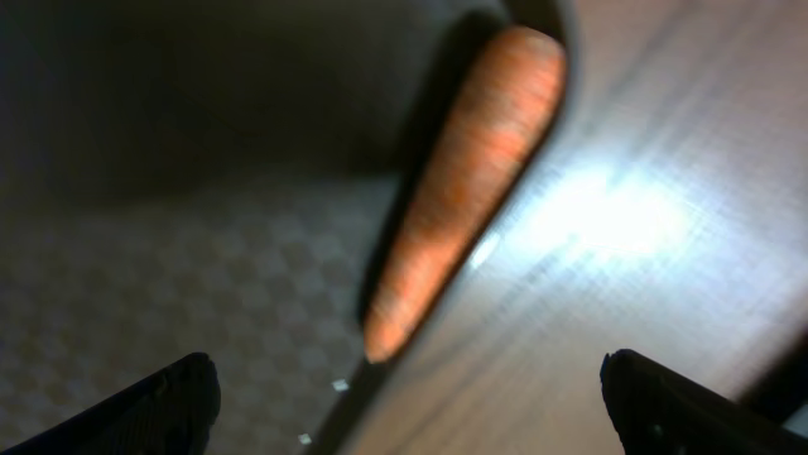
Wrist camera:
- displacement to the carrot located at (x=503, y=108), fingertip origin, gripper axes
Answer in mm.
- right 30 millimeters; up 50 millimeters; forward 60 millimeters
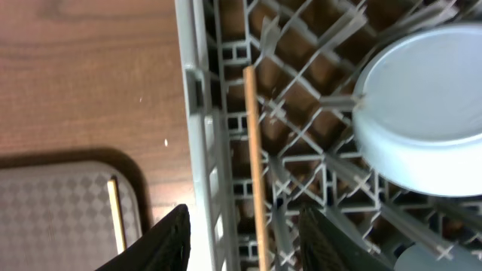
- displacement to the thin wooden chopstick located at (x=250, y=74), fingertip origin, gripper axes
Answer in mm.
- right 9 millimeters; up 29 millimeters; forward 149 millimeters
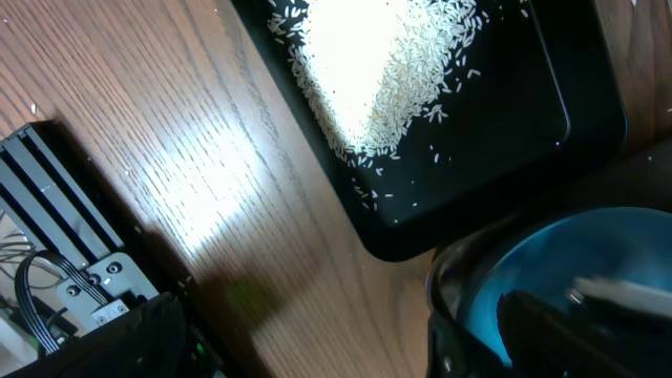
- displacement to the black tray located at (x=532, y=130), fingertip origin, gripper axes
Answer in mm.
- right 145 millimeters; up 1 millimeter; forward 175 millimeters
